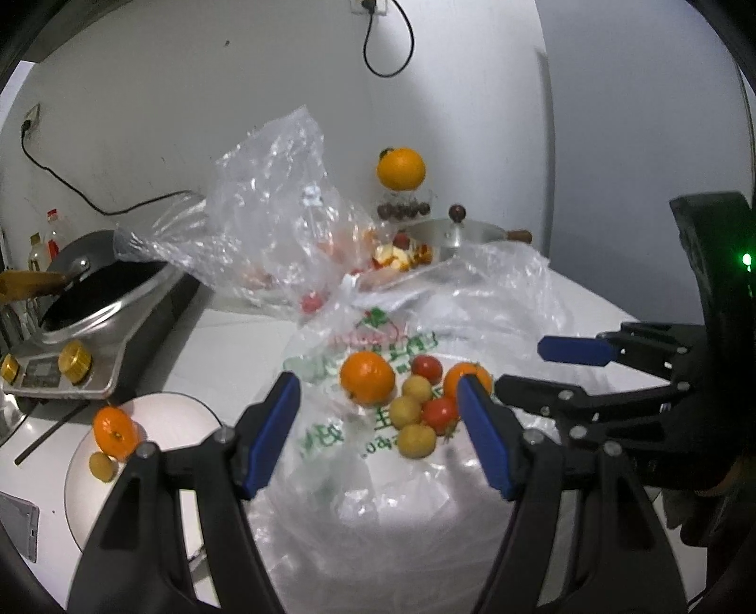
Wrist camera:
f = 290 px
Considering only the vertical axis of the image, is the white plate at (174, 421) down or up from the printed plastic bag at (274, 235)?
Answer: Down.
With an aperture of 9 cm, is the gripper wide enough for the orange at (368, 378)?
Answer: Yes.
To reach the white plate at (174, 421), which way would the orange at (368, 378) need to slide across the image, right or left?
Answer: Left.
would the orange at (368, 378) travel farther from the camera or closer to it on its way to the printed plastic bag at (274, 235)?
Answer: Farther.
